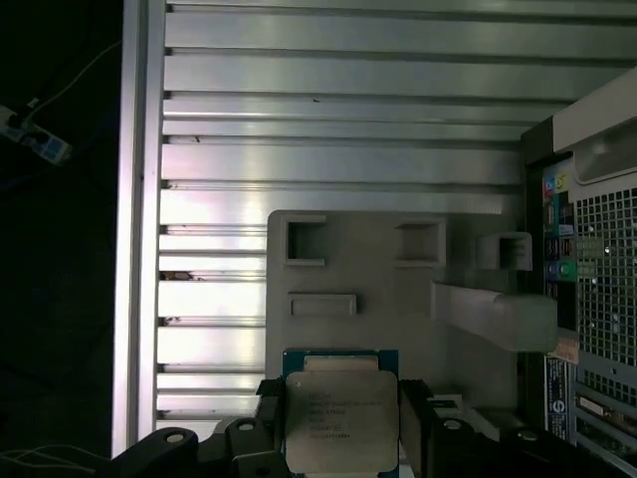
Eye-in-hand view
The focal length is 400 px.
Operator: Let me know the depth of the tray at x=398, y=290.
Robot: 33.8 cm
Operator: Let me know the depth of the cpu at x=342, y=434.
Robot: 14.2 cm
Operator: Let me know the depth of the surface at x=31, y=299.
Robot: 112.3 cm
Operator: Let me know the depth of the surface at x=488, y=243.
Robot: 31.4 cm
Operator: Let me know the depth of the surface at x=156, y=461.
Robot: 9.0 cm
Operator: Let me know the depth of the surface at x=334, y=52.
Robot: 35.4 cm
